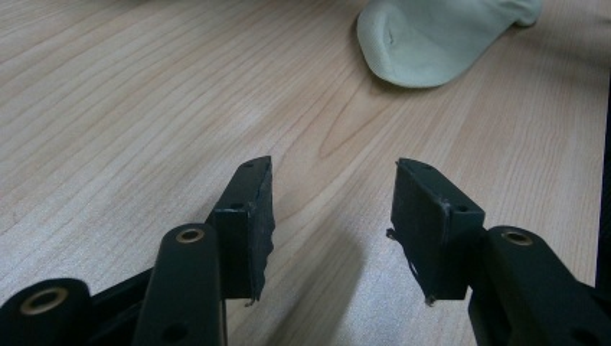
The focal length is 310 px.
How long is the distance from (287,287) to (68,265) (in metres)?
0.067

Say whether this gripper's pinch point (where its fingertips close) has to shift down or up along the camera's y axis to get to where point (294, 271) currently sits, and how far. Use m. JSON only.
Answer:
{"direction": "down", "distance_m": 0.026}

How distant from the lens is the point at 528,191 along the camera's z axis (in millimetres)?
151

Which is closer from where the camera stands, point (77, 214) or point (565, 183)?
point (77, 214)

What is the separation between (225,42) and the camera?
0.507 feet

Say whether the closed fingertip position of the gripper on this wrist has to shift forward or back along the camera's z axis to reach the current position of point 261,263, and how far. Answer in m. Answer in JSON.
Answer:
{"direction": "back", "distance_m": 0.032}

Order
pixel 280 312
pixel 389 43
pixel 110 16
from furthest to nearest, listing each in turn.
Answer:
pixel 389 43 → pixel 110 16 → pixel 280 312

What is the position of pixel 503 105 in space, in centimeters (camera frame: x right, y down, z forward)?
(11.5, -3.9, 18.0)

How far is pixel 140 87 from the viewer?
0.130 metres

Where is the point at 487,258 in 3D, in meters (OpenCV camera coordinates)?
(0.039, 0.018, 0.066)

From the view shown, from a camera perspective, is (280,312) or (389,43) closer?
(280,312)

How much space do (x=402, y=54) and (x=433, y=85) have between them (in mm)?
27

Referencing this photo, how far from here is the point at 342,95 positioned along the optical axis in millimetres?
154

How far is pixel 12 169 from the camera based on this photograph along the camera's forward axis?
0.103m

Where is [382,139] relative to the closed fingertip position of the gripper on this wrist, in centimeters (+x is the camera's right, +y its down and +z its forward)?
(2.6, -2.3, 3.3)

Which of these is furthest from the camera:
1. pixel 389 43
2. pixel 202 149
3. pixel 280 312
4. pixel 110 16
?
pixel 389 43

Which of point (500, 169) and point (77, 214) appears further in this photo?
point (500, 169)

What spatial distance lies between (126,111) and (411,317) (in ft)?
0.432

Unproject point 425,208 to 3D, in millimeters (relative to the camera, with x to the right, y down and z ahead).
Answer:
(30, 9, 79)

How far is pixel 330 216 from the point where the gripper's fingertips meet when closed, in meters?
0.011

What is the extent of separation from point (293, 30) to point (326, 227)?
113 mm

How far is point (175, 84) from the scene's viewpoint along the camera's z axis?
5.32 inches

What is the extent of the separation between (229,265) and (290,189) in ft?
0.173

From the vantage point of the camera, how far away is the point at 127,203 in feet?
0.346

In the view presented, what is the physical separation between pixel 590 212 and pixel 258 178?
168 millimetres

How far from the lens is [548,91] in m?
0.199

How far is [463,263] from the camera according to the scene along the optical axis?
0.073 metres
